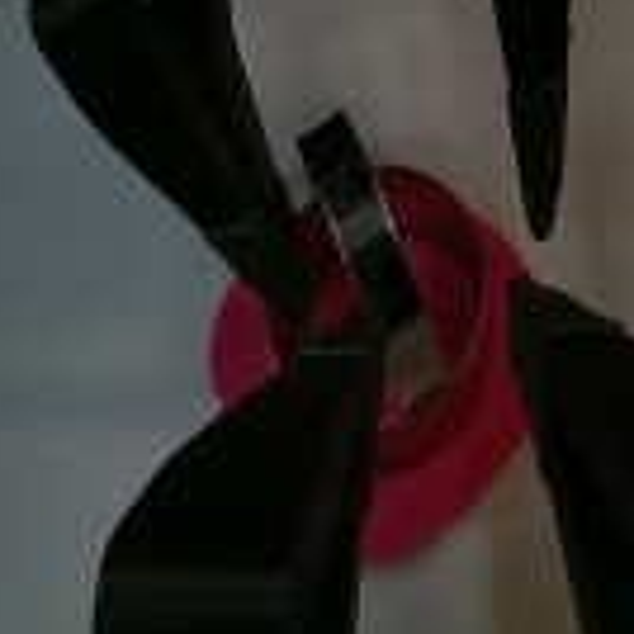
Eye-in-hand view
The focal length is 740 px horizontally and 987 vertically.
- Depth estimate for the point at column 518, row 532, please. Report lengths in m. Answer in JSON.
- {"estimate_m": 0.187}
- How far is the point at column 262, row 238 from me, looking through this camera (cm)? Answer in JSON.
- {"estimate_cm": 16.6}
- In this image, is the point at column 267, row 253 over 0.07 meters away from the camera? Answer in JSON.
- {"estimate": true}
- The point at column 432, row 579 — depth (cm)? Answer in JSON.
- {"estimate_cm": 18.9}
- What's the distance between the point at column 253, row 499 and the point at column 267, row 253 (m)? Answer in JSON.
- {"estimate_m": 0.088}
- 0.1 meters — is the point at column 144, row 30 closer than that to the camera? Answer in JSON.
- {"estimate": false}
